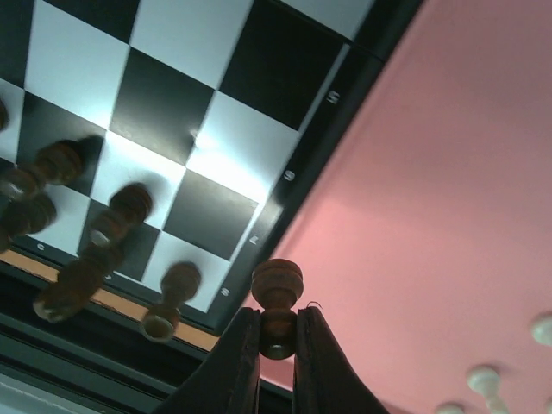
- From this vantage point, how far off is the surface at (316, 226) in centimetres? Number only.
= 14.8
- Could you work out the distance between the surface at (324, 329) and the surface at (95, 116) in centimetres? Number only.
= 10.8
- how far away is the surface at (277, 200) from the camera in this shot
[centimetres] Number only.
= 13.1
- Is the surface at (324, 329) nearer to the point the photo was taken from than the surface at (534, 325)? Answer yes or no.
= Yes.
